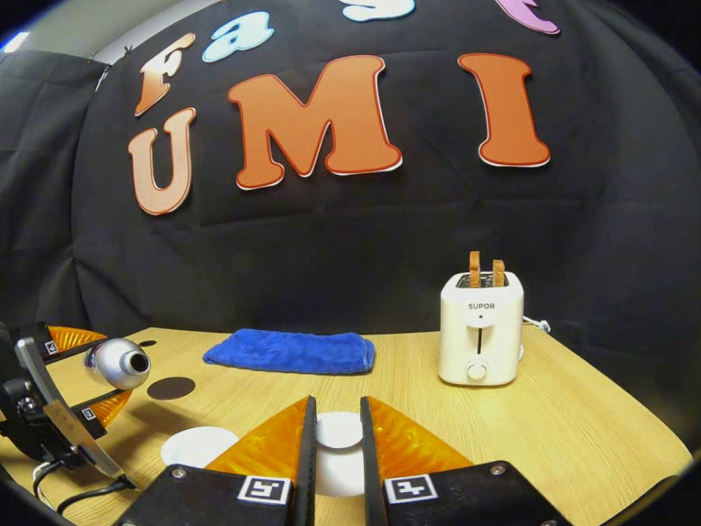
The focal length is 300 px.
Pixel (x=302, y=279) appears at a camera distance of 24.5 in.
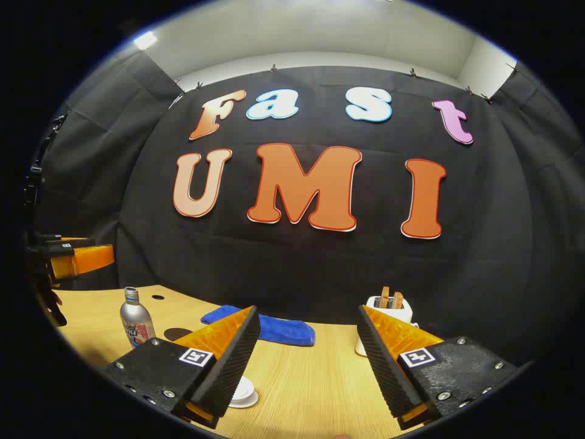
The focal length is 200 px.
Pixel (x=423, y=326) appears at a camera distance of 18.4 in.
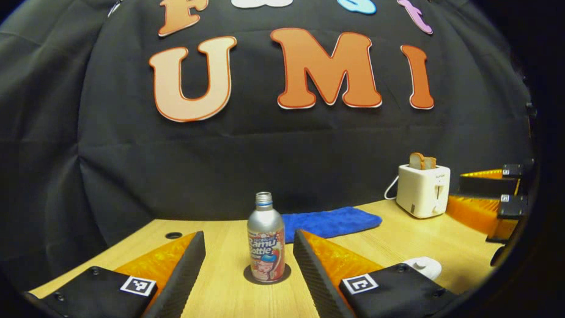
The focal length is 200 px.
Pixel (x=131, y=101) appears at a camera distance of 20.0 in.
